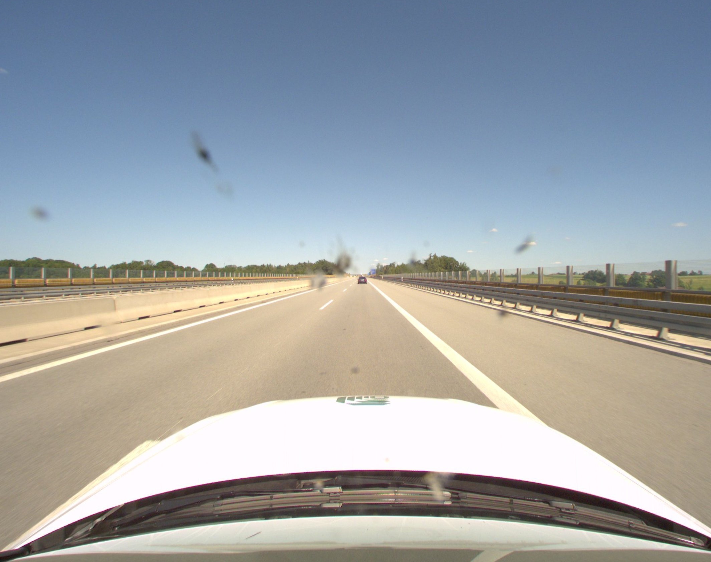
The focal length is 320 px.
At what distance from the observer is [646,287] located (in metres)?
8.62

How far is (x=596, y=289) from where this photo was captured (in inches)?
418

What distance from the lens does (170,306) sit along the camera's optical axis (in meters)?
12.7

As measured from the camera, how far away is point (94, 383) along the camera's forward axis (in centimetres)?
493

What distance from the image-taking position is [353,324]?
10.5m

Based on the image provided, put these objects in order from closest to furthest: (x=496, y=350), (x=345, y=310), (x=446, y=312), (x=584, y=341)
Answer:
(x=496, y=350) → (x=584, y=341) → (x=446, y=312) → (x=345, y=310)

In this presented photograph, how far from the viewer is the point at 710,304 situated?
6.03 meters

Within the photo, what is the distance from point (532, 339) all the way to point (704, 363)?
9.02 ft

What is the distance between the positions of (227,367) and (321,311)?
28.7 feet

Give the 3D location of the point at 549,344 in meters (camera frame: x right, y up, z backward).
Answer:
(4.13, -1.33, -6.88)

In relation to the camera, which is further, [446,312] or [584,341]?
[446,312]

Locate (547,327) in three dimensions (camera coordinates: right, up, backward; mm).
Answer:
(5402, -1265, -9052)

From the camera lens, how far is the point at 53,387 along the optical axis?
481cm

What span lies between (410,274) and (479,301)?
37.6m

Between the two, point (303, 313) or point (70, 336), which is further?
point (303, 313)

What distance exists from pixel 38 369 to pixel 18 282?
22351mm

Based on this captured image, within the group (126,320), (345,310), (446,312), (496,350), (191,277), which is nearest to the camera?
(496,350)

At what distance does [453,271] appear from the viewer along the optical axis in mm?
27972

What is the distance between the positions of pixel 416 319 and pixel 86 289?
86.8 feet

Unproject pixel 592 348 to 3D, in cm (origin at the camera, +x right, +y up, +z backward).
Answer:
(472, -132, -642)

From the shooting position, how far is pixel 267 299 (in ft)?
70.9

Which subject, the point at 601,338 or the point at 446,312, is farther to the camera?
the point at 446,312

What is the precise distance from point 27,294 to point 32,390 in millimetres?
24161
